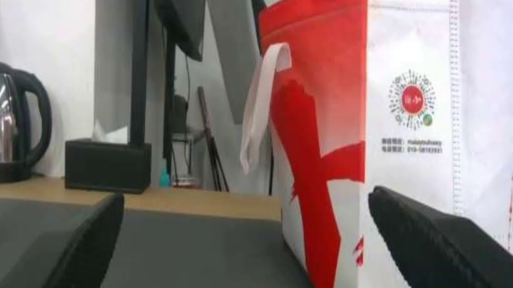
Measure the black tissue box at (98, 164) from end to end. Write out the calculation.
Physical size ~ 21.6 cm
Edges: (65, 162), (150, 169)
Apparent size = sqrt((150 - 65)**2 + (169 - 162)**2) = 85 px
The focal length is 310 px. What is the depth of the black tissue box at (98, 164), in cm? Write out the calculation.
Depth = focal length * physical size / apparent size = 310 * 21.6 / 85 = 78.8 cm
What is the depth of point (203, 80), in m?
3.080
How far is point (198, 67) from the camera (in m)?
3.052
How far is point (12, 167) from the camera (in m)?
0.795
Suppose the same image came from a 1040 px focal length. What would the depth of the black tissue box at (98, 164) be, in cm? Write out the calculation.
Depth = focal length * physical size / apparent size = 1040 * 21.6 / 85 = 264.3 cm
